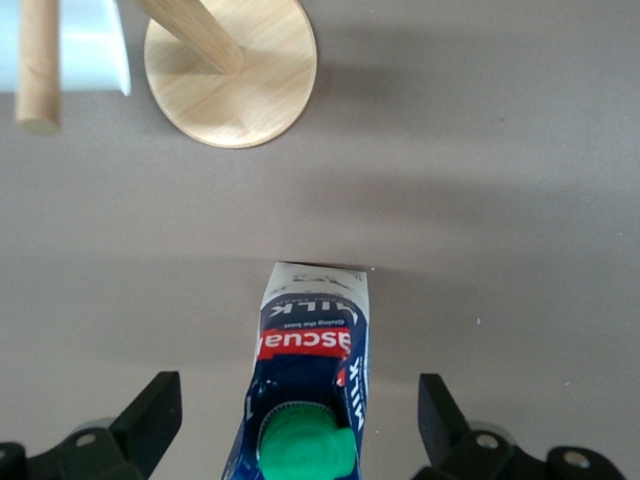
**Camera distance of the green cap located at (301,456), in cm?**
14.2 cm or so.

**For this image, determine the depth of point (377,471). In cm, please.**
The depth is 37.0 cm.

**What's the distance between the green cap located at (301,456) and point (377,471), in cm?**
roughly 27.3 cm

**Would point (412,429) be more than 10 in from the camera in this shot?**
yes

